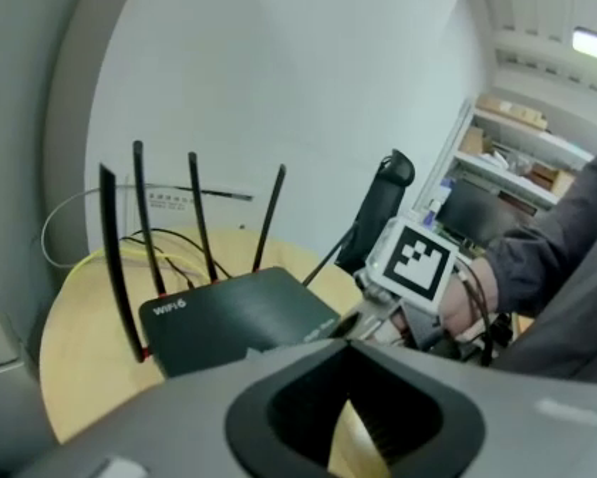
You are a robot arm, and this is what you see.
- Find the real distance, not the image one, between the router seen at x=235, y=310 and the surface at x=151, y=187. In millimeters, please. A rough figure will do. Reply in plain English.
- They're about 362 millimeters apart.
- From the surface at x=225, y=177, how far is the surface at x=502, y=335? In millimeters, please. A rough figure will do. Reply in plain English.
- approx 2438 millimeters
- From where the camera is, is the surface at x=502, y=335 the more distant one compared to the router seen at x=235, y=310?
- yes
- Along the viewing direction, how far away is the surface at x=151, y=187? In millimeters, please. A rough figure will do. Reply in plain English.
- 447 millimeters, roughly.
- Which one is closer to the lens, the surface at x=316, y=332 or the surface at x=225, y=177, in this image? Reply in plain English.
- The closer one is the surface at x=316, y=332.
- Range to the surface at x=184, y=235? In millimeters, please. A rough figure will do. Reply in plain English.
- That's 476 millimeters.
- From where this photo was taken, how far away is the surface at x=374, y=208? In millimeters, please. A rough figure will do. Reply in plain English.
- 1126 millimeters.
- If I'm looking through this camera, how far away is the surface at x=243, y=191? In millimeters, please. A rough figure will do. Reply in plain English.
- It's about 583 millimeters away.
